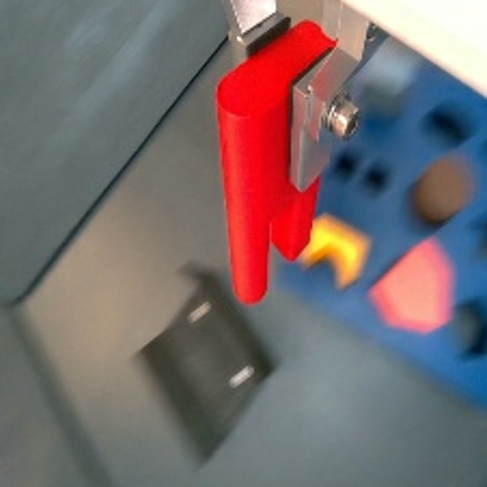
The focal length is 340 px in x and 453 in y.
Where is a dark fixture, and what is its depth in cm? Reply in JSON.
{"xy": [205, 363], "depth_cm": 39.4}
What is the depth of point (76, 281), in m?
0.449
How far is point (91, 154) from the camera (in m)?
0.441
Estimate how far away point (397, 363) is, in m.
0.365
